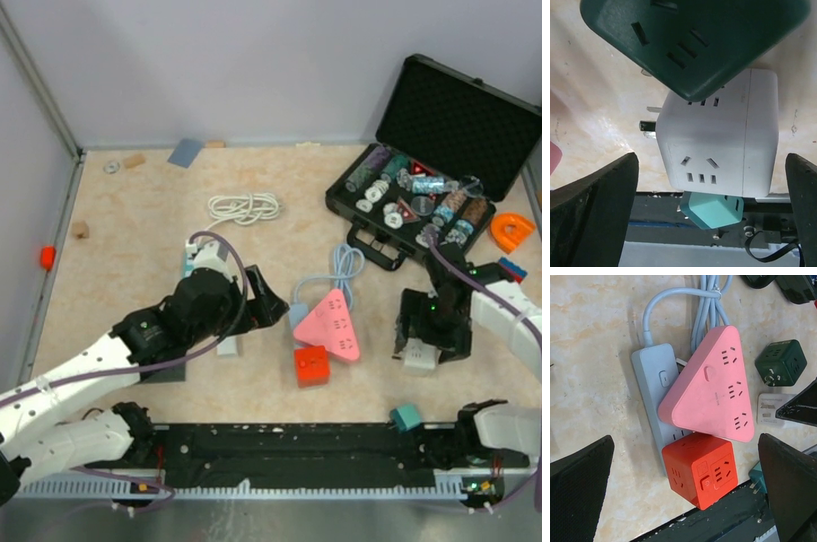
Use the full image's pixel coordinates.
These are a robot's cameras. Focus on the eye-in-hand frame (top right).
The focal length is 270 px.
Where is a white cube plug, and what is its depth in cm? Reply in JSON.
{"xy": [717, 133], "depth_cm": 11.9}
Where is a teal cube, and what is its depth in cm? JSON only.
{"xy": [710, 210], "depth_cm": 23.5}
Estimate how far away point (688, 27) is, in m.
0.084
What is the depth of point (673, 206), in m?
0.291
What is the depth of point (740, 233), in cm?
30.5
